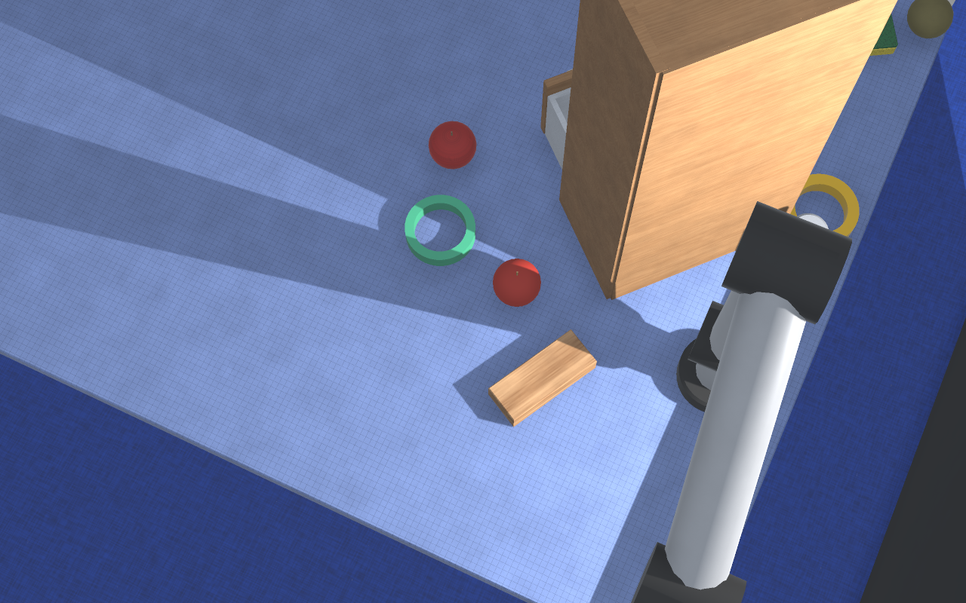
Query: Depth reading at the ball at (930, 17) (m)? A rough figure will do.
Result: 2.1 m
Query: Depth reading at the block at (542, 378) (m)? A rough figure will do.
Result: 1.9 m
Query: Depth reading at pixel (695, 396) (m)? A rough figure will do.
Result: 1.9 m
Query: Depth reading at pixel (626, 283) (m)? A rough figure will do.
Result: 1.9 m
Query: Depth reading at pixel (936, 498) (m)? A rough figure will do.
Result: 2.4 m
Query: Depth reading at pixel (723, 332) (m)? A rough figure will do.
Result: 1.6 m
